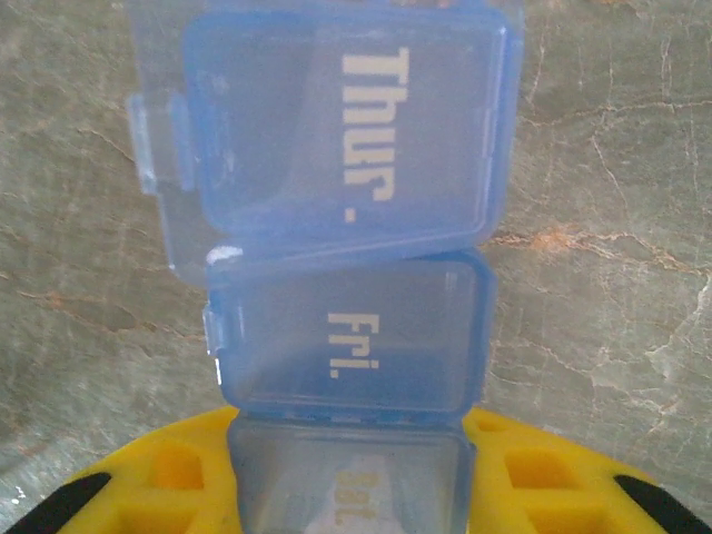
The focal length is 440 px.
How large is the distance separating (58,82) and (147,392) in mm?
178

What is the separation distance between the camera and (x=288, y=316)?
0.066 meters

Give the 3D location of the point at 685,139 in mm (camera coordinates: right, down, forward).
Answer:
(128, -49, 169)

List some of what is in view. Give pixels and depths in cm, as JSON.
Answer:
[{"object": "grey marbled table", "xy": [624, 221], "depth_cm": 17.7}, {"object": "pill organiser", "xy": [349, 345], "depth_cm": 6.5}]

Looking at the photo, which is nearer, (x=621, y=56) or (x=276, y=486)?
(x=276, y=486)

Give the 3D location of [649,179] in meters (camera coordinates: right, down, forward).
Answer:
(0.116, -0.034, 0.173)

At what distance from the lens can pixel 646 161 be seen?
0.173 metres

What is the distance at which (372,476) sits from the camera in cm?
6.5

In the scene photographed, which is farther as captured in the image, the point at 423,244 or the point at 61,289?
the point at 61,289

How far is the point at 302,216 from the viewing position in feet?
0.210

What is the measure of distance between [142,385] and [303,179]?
0.744 feet

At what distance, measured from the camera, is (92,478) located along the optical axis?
0.204 feet

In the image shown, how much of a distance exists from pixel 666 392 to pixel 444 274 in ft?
0.568

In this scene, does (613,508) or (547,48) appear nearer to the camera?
(613,508)

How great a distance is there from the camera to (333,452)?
0.217 ft

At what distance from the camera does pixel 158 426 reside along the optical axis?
0.794ft

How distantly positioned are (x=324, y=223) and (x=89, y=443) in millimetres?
272

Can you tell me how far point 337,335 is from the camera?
0.065 m
